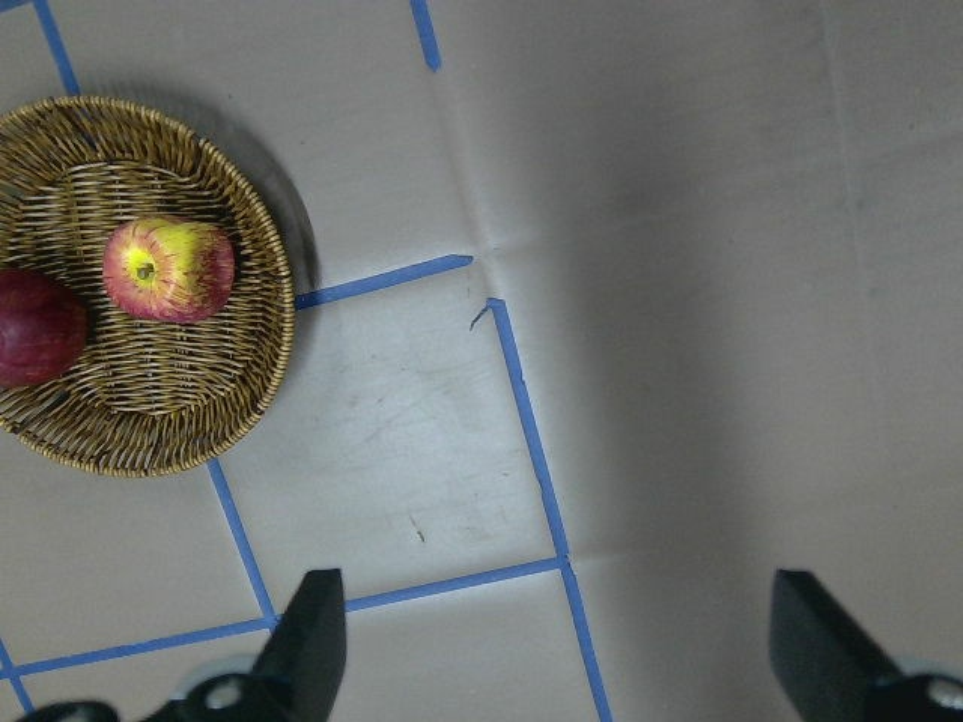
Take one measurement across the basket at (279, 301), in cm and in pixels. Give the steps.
Real size ≈ 24.2 cm
Opposite edges: (147, 107), (147, 476)
Size in the image = 476 − 107 = 369 px
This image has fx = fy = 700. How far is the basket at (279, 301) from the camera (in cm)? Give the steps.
Distance = focal length × real size / size in the image = 700 × 24.2 / 369 = 45.9 cm
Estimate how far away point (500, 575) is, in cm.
52.8
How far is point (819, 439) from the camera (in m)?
0.488
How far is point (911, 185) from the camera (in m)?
0.444
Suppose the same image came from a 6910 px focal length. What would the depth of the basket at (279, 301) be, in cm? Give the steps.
Distance = focal length × real size / size in the image = 6910 × 24.2 / 369 = 453.2 cm
